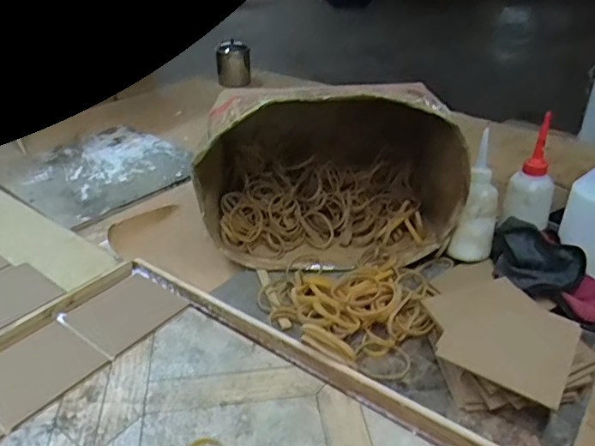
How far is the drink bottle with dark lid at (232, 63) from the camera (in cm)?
133.9
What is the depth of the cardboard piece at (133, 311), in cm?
58.9
